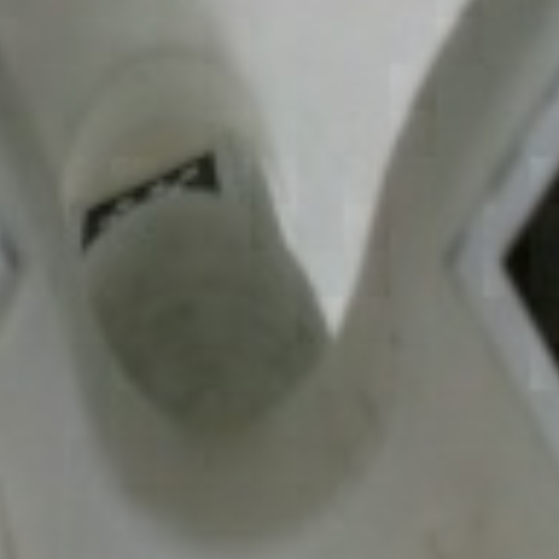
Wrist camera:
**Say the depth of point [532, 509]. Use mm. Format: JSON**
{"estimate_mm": 67}

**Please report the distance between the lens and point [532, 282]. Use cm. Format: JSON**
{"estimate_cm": 6.2}

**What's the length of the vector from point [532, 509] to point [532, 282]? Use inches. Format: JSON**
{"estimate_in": 0.4}

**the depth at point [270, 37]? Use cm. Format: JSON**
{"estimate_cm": 16.8}

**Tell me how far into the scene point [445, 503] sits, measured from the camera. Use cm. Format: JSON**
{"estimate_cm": 6.7}

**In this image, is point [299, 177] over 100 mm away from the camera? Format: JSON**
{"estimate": true}

